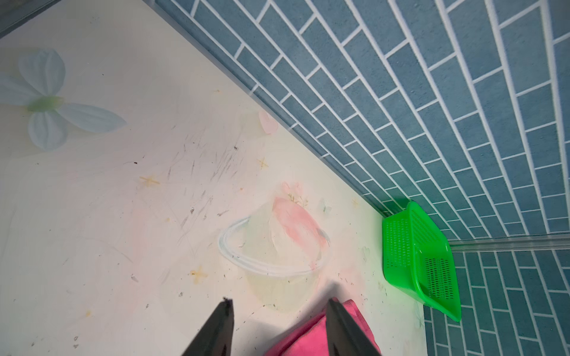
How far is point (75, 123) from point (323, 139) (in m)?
0.458

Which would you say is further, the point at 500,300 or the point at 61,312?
the point at 500,300

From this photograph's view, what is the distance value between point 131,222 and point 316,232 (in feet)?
1.128

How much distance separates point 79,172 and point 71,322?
0.482 feet

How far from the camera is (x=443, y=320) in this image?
2.318 ft

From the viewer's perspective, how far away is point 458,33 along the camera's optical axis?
0.294 metres

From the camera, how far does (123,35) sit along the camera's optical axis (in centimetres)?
29.4

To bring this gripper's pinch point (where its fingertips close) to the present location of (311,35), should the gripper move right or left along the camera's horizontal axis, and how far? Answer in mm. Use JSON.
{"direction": "right", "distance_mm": 56}

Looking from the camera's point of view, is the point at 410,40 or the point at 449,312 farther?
the point at 449,312

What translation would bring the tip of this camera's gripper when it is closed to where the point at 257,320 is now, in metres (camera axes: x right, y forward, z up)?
(-0.034, 0.222, -0.144)

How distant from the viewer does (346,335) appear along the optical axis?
68mm

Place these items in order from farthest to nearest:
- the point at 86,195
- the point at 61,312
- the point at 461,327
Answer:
the point at 461,327 → the point at 86,195 → the point at 61,312

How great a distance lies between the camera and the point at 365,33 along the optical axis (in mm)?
320

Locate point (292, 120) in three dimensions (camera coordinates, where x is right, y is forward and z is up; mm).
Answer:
(33, 495, 160)

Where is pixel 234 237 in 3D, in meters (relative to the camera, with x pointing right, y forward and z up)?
(-0.072, 0.328, -0.073)

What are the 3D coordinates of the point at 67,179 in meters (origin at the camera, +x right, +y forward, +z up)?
(-0.234, 0.221, 0.012)

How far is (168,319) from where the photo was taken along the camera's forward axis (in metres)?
0.247

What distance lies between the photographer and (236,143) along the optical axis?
374mm

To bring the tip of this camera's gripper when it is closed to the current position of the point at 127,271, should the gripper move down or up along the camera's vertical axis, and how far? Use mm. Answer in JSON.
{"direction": "down", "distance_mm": 39}

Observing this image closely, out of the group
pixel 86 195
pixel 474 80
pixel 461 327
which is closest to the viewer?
pixel 86 195

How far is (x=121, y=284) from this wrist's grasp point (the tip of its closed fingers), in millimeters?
229

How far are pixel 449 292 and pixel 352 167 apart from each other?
0.559m

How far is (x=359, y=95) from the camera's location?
404 mm

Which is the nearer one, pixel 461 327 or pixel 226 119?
pixel 226 119

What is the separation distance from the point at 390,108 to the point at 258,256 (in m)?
0.379

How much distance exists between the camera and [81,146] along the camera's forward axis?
235mm

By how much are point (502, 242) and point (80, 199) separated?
3.627 ft
